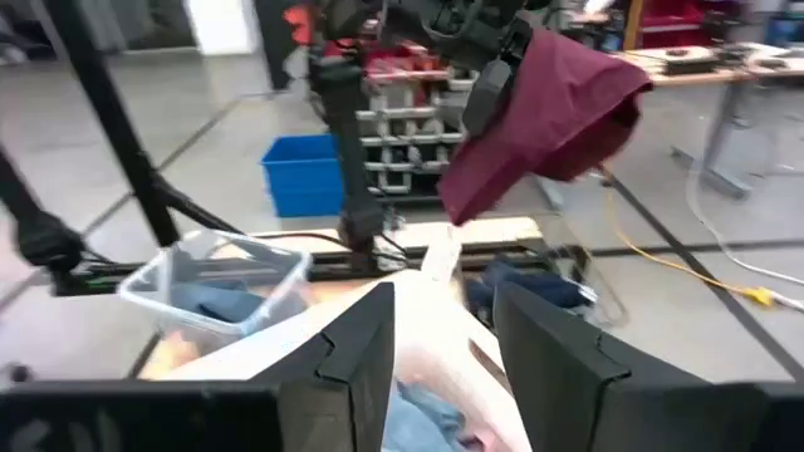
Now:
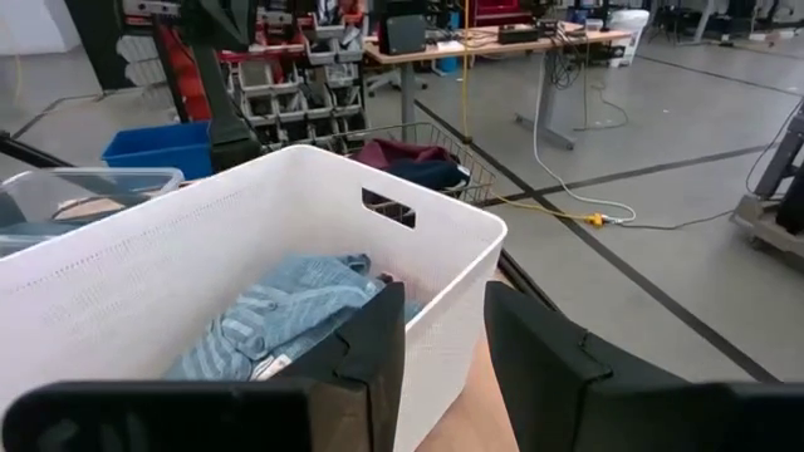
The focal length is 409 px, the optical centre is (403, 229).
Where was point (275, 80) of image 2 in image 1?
[415, 103]
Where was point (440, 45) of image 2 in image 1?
hidden
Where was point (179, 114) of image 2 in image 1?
[328, 125]
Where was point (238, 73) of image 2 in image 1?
[381, 94]
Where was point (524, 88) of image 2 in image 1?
[689, 114]
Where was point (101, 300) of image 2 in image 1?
hidden
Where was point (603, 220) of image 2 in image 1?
[774, 299]
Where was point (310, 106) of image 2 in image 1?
[445, 129]
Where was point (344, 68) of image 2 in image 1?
hidden
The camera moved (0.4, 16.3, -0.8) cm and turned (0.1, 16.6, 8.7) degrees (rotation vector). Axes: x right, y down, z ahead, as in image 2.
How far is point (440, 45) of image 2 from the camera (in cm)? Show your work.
Match in image 1: hidden, so can't triangulate
Estimated depth ≈ 259.8 cm
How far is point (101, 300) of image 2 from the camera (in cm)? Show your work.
Match in image 1: hidden, so can't triangulate
Estimated depth ≈ 37.5 cm
